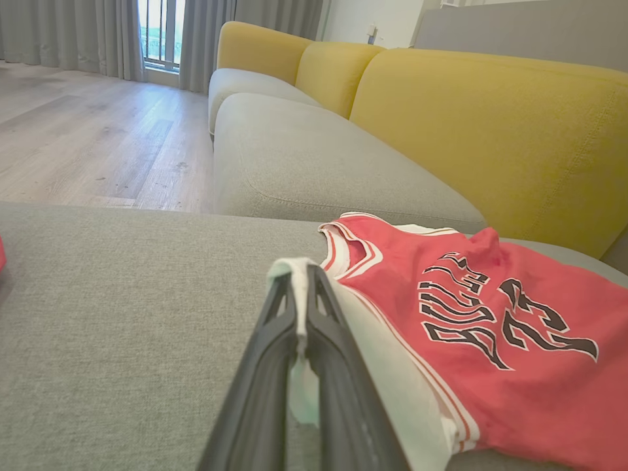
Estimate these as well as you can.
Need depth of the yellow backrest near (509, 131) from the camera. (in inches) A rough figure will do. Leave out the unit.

30

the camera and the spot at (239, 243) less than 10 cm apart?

No

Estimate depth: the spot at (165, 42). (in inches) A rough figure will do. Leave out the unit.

121

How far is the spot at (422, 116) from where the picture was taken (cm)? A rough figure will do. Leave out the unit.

106

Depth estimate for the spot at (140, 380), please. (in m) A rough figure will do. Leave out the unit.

0.16

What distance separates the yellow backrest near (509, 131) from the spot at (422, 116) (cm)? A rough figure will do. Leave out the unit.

36

